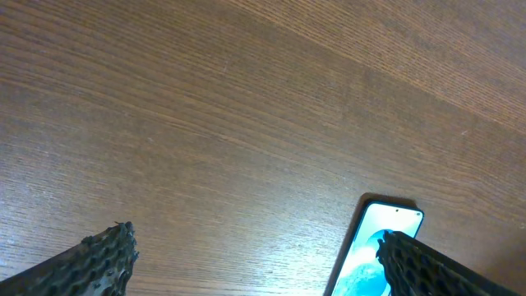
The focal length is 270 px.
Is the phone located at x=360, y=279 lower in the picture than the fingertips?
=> Yes.
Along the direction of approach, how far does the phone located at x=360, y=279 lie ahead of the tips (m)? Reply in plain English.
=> The forward distance from the fingertips along the approach axis to the phone located at x=360, y=279 is 0.134 meters.
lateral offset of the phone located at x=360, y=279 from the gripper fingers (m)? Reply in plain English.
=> With respect to the gripper tips, the lateral displacement of the phone located at x=360, y=279 is 0.110 meters right.
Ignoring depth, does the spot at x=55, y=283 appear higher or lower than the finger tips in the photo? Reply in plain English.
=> The spot at x=55, y=283 is lower in the photo.
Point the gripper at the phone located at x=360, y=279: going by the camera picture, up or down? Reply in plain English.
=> To be aimed dead at the phone located at x=360, y=279, I should move in my camera view down.
